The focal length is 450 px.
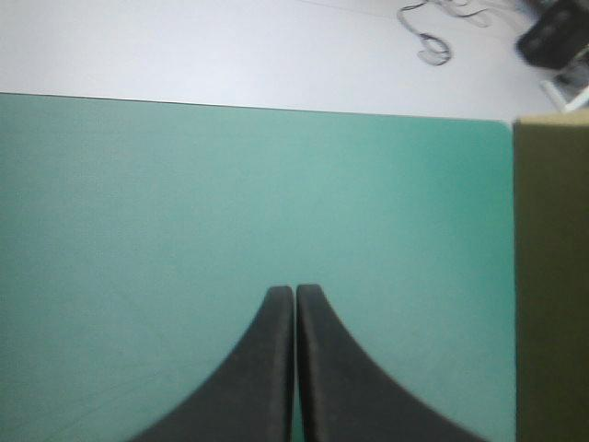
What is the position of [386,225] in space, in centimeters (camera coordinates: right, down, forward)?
(13.0, 3.7, 62.0)

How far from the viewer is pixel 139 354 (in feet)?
1.309

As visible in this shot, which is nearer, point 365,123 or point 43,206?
point 43,206

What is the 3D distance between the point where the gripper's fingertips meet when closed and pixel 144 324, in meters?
0.335

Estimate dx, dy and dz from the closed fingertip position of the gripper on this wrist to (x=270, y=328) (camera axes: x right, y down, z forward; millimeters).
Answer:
(-6, -5, -27)

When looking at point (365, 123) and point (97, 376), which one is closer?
point (97, 376)

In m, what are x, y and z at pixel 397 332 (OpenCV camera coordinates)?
(0.122, 0.156, 0.528)

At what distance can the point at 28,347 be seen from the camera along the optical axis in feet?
1.210

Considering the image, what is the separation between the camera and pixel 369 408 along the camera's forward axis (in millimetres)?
66

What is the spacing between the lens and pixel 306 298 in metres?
0.107

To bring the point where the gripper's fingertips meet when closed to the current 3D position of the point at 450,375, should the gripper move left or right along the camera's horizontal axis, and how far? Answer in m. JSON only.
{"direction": "right", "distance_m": 0.180}

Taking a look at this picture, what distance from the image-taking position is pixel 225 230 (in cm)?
50.8

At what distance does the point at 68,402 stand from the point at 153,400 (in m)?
0.064

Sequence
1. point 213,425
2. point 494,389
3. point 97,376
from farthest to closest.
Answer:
1. point 494,389
2. point 97,376
3. point 213,425

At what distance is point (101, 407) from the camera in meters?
0.365

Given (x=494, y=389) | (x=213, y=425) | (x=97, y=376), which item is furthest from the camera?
(x=494, y=389)

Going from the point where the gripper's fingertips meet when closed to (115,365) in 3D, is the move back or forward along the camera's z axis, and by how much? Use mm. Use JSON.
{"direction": "forward", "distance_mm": 267}

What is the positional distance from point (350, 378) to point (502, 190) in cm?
78.8

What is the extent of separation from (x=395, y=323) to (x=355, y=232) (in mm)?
122

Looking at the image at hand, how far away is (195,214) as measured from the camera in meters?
0.504

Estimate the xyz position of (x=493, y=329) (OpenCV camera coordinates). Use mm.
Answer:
(262, 169, 594)

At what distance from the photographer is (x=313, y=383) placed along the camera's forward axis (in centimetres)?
7.5

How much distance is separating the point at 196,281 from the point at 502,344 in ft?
1.304

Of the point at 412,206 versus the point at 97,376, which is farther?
the point at 412,206

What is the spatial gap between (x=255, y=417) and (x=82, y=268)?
1.330 ft

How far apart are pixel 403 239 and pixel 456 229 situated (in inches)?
4.32

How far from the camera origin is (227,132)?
0.597m
